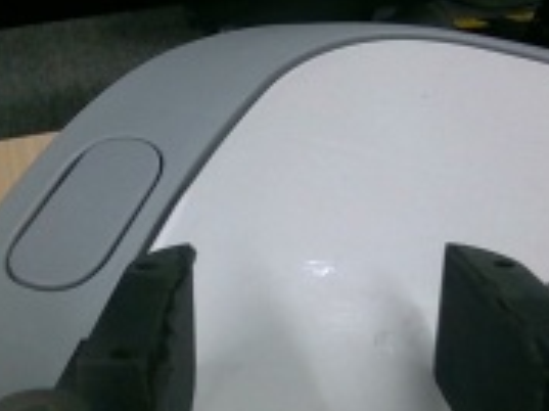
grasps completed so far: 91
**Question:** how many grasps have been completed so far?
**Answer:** 91 grasps have been completed so far.

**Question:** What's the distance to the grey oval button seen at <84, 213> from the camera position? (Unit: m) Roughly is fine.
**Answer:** about 0.13 meters

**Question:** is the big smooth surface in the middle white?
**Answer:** yes, the big surface in the middle is white.

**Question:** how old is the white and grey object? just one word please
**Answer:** unknown

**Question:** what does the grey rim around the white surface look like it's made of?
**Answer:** it looks like it's made of smooth plastic.

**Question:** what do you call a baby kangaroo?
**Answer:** a baby kangaroo is called a joey.

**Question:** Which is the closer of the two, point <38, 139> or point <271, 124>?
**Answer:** point <271, 124>

